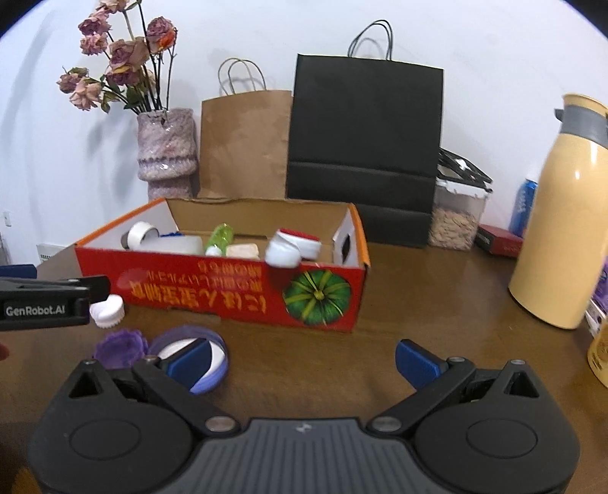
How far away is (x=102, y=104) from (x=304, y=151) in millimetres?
437

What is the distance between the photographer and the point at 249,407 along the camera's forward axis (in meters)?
0.18

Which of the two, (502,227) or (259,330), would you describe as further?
(502,227)

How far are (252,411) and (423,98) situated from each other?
47.7cm

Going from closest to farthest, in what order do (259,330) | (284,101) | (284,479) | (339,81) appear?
1. (284,479)
2. (259,330)
3. (339,81)
4. (284,101)

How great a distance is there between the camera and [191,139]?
506mm

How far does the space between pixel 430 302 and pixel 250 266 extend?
0.702 ft

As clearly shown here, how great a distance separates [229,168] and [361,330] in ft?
1.34

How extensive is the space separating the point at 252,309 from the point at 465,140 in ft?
1.76

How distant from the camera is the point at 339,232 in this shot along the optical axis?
0.43 m

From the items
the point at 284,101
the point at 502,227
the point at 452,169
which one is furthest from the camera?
the point at 502,227

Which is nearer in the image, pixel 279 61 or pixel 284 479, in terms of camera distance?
pixel 284 479

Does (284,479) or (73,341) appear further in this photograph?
(73,341)

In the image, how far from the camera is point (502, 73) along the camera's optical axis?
1.223 feet

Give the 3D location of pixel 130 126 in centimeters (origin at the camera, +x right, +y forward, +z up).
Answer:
(-46.0, 56.1, 38.8)

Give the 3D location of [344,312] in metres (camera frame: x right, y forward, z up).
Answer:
(0.034, 0.248, -0.034)

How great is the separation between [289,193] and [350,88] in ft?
0.69

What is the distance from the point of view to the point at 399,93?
0.37 m

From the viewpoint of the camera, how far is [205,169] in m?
0.54

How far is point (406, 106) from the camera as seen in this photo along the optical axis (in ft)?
1.23

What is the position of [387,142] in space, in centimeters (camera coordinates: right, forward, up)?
(13.3, 40.8, 21.3)

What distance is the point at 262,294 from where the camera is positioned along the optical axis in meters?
0.25

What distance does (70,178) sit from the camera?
2.152 ft
